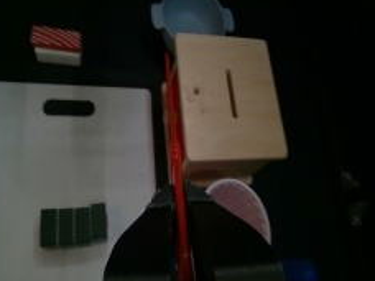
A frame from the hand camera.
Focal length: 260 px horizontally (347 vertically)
The estimate for the length of the striped toy near x=56, y=36 is 7cm.
Of the sushi roll near x=73, y=225 and the striped toy near x=56, y=36, the camera is closer to the sushi roll.
From the lens, the pale wooden box near x=232, y=104 is about 37cm away.
In this image, the depth of the white cutting board near x=20, y=186 is roughly 38cm.
